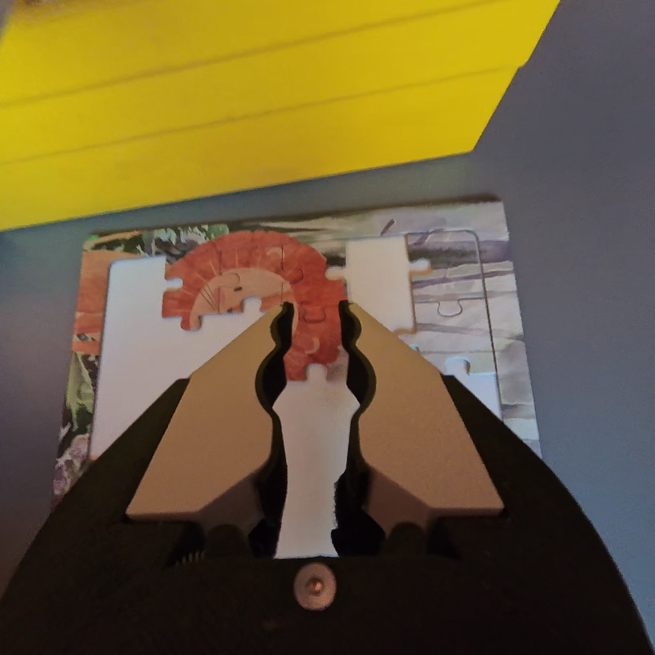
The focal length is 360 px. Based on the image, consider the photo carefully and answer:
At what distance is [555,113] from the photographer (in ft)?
0.59

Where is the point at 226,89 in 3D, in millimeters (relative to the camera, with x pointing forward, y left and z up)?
(128, 36, 84)

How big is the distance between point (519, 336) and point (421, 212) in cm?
7.3

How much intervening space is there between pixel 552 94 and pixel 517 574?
0.22m

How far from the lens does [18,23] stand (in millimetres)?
99

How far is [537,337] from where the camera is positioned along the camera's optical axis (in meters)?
0.16

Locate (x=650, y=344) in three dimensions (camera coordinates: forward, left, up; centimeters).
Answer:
(15.1, -13.4, -0.7)

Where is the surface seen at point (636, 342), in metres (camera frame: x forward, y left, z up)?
(0.152, -0.129, -0.007)

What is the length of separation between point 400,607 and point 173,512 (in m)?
0.04

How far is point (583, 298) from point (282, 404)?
0.14m

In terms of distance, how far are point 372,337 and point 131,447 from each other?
0.07 metres

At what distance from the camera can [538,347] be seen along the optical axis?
0.15 meters

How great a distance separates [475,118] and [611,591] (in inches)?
6.66

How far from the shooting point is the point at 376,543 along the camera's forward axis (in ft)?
0.47

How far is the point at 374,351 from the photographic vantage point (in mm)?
105

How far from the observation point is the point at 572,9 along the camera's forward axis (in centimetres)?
19.4

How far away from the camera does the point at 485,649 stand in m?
0.04

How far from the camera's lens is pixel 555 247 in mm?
165
